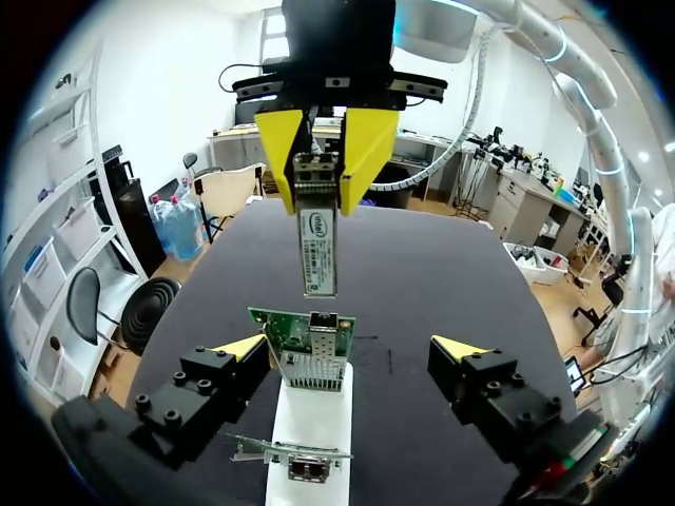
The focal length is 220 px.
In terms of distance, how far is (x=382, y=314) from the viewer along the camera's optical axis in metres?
0.307

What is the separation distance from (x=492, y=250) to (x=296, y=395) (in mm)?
513

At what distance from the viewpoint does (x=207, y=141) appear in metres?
2.027

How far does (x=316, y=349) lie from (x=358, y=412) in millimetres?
130

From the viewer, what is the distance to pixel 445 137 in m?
2.300

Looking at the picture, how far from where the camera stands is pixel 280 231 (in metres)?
0.446

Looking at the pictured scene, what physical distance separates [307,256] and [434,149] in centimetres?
262.7

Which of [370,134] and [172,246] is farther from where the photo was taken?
[172,246]

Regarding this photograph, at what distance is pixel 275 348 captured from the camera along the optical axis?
144 millimetres

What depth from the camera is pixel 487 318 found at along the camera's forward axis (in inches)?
11.98

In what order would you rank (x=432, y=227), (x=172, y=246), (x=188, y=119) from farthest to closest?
(x=188, y=119) → (x=172, y=246) → (x=432, y=227)

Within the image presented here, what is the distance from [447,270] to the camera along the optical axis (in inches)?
15.44

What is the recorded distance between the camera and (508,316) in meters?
0.307

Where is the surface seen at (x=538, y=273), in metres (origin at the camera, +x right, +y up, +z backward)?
(1.596, -0.132, -1.347)

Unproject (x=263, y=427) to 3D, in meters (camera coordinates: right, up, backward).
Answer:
(-0.090, -0.180, -0.172)

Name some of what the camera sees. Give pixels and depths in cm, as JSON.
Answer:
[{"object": "optical module", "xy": [317, 248], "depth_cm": 11.0}, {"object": "green network card", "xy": [305, 343], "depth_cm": 14.3}]

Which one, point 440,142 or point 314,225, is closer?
point 314,225

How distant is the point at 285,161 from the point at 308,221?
0.035 meters
